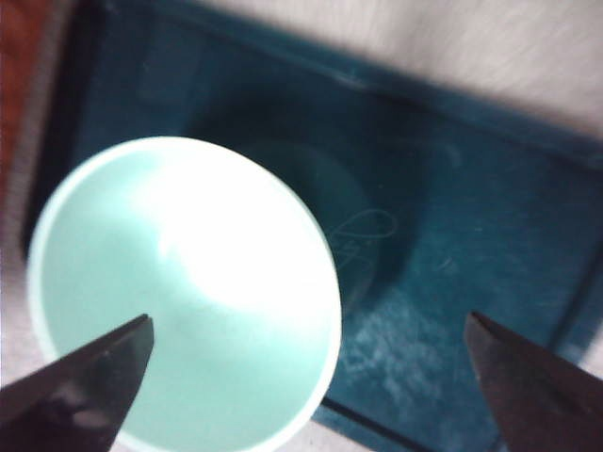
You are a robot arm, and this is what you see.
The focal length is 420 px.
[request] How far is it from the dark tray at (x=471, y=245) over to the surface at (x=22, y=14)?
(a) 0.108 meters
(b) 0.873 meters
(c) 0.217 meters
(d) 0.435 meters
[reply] c
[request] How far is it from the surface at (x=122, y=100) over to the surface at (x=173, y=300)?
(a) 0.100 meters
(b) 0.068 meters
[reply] a
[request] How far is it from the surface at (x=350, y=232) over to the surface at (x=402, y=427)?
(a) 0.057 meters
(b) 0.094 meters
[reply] b
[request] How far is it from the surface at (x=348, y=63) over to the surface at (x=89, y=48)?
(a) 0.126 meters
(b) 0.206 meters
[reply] a
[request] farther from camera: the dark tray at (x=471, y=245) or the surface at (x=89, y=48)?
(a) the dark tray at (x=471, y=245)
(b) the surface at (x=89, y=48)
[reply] b
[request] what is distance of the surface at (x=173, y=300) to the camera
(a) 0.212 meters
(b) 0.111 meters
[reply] a
